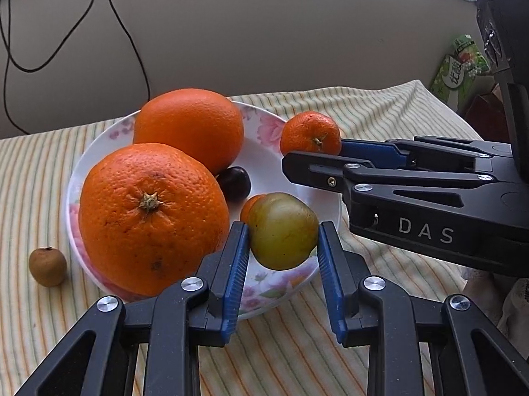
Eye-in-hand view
The plate seen at (266, 286) is offset from the smooth green fruit seen at (282, 224), in the camera's directions, by 0.3 inches to the left, 1.6 inches down and 1.0 inches forward.
The translation of the plate seen at (266, 286) that puts it where the small brown fruit seen at (55, 264) is, in camera coordinates, is 4.9 inches to the left, 0.1 inches up and 0.6 inches back.
